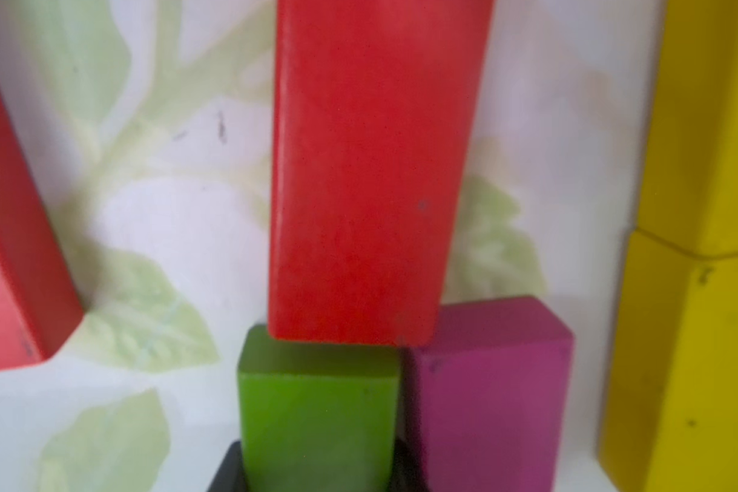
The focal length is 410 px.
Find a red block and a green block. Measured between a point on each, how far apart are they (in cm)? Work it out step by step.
Red block: pixel (380, 117), depth ≈ 5.9 cm
Green block: pixel (315, 394), depth ≈ 7.4 cm
Offset in the image plane ≈ 4.4 cm
Depth offset = 7.4 - 5.9 = 1.5 cm
Distance = √(offset in the image plane² + depth offset²) = √(4.4² + 1.5²) = 4.6 cm
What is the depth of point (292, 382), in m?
0.07
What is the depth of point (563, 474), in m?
0.10
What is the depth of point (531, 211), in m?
0.08
